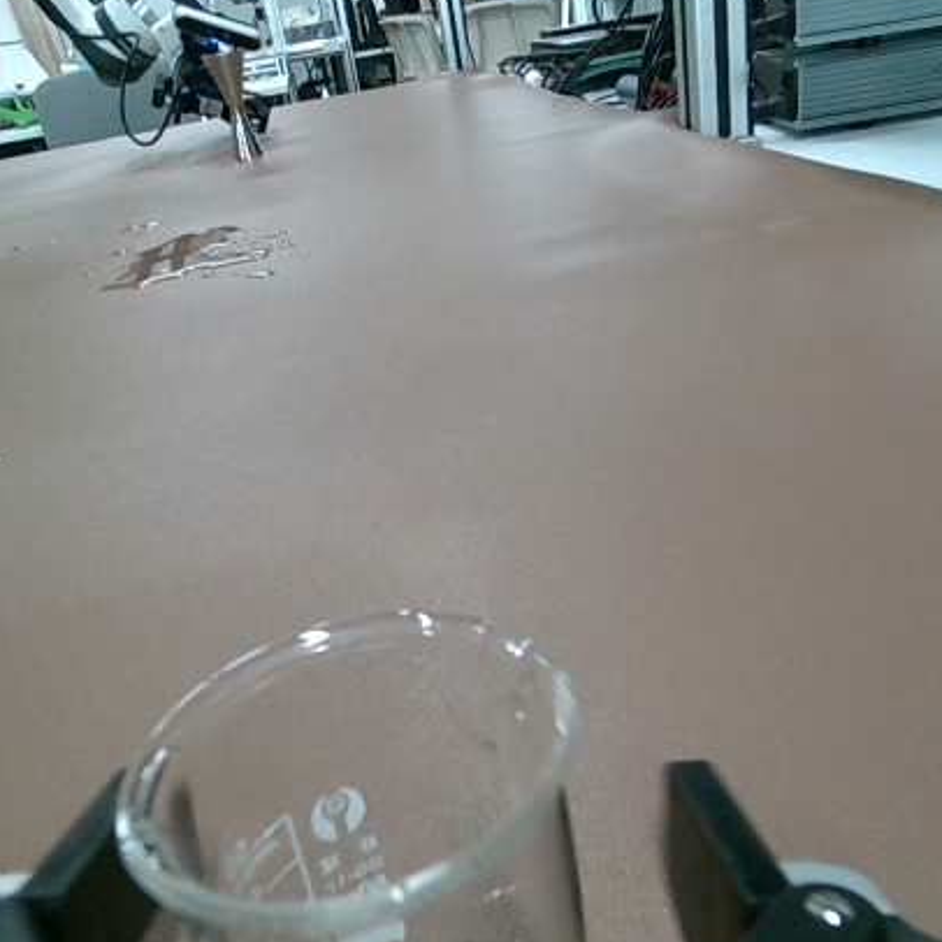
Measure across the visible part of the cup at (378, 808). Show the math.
Actual span ~ 7.4 cm
Opposite edges: (119, 808), (564, 808)
Span in pixels = 564 - 119 = 445 px
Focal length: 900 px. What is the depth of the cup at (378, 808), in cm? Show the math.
Depth = focal length * actual span / span in pixels = 900 * 7.4 / 445 = 15.0 cm
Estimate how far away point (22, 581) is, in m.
0.27
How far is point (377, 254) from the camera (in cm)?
55.2
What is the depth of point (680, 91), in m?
0.66
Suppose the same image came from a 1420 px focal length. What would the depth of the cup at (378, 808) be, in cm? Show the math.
Depth = focal length * actual span / span in pixels = 1420 * 7.4 / 445 = 23.6 cm
